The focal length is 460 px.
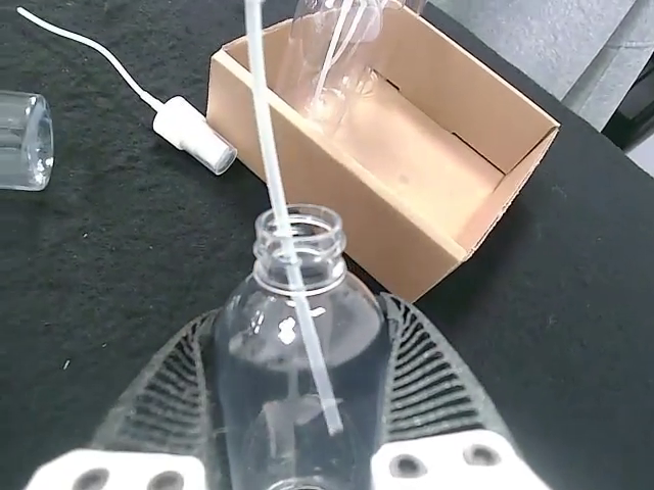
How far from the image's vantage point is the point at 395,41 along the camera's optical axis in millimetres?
311

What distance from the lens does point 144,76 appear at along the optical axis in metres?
0.26

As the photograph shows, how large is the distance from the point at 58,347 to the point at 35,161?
7.9cm

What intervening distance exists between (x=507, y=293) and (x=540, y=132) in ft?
0.33

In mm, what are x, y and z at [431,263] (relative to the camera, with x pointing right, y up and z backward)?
(49, -11, -207)

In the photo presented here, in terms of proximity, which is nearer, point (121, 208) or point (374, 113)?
point (121, 208)

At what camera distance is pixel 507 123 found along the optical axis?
11.51 inches

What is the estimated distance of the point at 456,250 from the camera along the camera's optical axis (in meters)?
0.20

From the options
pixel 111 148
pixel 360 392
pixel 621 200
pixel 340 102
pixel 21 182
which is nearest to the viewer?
pixel 360 392

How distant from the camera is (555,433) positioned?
0.740ft

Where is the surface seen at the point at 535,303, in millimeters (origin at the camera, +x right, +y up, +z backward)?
(121, -37, -263)

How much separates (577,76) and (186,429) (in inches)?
23.14

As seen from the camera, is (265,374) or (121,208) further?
(121,208)

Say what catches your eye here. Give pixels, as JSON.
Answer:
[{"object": "thin tube", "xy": [273, 174]}, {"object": "clear bottle", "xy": [296, 358]}]

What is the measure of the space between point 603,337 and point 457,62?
7.31 inches

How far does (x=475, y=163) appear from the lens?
0.31 meters

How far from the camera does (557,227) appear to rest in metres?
0.30

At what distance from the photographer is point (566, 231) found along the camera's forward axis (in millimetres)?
302
